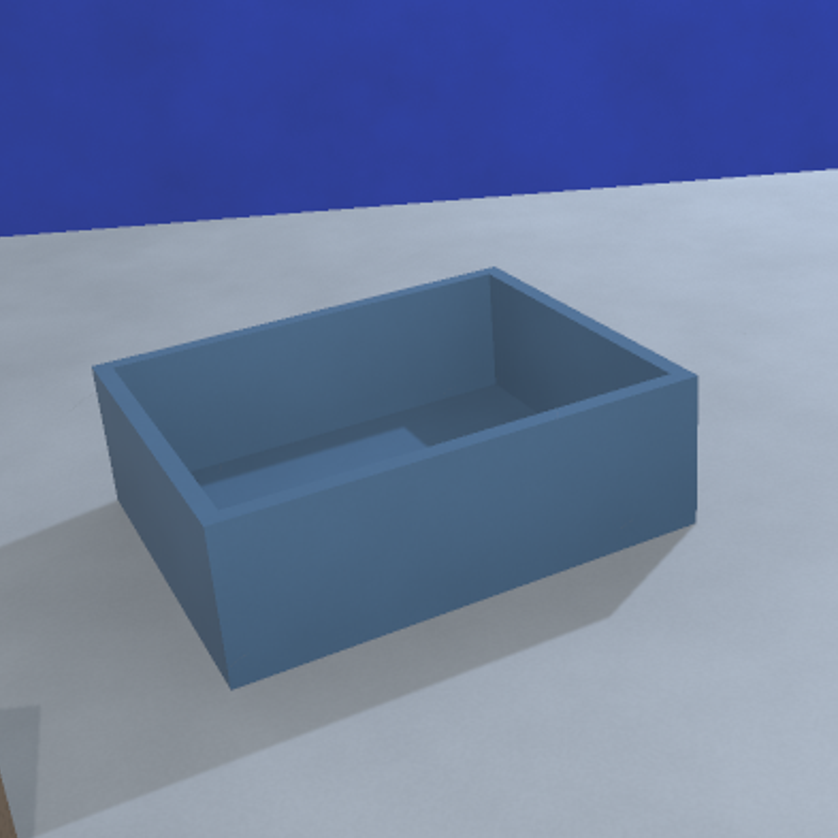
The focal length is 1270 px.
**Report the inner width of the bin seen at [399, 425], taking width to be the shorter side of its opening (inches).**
2.8 inches.

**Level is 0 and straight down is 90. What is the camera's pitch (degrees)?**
26°.

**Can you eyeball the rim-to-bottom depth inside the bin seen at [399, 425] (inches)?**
1.1 inches.

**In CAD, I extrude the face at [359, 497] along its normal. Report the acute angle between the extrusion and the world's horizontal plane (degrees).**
0°.

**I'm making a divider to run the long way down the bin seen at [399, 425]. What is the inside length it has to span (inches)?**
3.6 inches.

